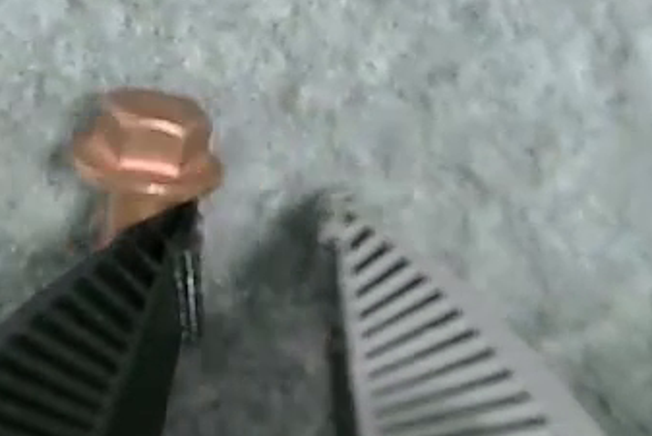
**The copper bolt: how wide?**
0.018 meters

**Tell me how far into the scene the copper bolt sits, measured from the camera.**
0.106 meters

